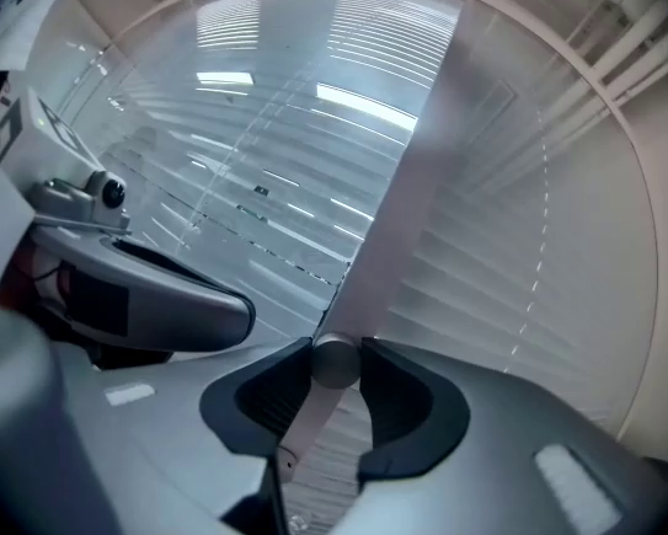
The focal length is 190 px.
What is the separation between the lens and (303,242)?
148 mm

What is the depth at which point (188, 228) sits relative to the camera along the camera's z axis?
15.2cm

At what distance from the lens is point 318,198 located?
0.488 feet

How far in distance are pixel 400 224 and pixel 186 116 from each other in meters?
0.289

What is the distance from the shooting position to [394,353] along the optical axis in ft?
0.287

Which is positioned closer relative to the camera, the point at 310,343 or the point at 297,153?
the point at 310,343

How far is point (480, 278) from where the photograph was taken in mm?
133

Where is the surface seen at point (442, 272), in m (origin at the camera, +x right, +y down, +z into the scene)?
(0.084, 0.005, 0.133)

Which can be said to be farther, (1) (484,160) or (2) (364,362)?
(1) (484,160)

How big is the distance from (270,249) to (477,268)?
175 mm

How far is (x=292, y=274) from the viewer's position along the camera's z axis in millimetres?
148

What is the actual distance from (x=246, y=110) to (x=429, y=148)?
0.642 feet

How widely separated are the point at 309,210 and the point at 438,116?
14.0cm

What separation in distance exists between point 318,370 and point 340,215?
114 millimetres

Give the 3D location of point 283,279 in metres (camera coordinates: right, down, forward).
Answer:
(-0.041, 0.010, 0.148)

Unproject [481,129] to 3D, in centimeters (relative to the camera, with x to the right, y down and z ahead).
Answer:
(15.5, -13.9, 13.1)

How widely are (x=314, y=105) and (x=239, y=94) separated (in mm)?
103

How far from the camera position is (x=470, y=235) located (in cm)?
13.3

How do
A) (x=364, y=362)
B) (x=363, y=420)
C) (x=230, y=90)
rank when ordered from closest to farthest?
(x=364, y=362), (x=363, y=420), (x=230, y=90)

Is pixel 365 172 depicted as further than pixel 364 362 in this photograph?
Yes

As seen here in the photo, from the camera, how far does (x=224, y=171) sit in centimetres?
15.3

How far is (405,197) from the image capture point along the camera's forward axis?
121 millimetres

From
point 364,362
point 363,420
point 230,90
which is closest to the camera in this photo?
point 364,362
